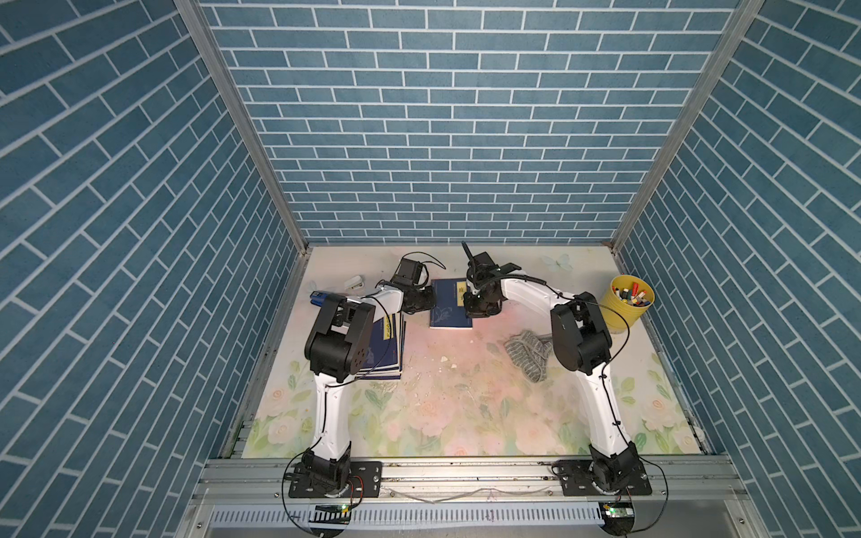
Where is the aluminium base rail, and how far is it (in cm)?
(246, 483), 76.4 cm
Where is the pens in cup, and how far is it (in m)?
(632, 297), 0.959 m
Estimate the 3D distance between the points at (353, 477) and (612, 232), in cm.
115.1
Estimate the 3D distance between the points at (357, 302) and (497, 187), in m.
0.664
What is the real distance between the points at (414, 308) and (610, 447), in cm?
55.4
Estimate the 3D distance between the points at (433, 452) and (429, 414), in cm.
9.0
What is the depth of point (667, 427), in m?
0.830
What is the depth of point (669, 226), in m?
0.991
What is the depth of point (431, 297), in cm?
95.1
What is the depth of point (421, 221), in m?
1.186
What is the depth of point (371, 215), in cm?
117.5
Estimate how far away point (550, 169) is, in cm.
102.9
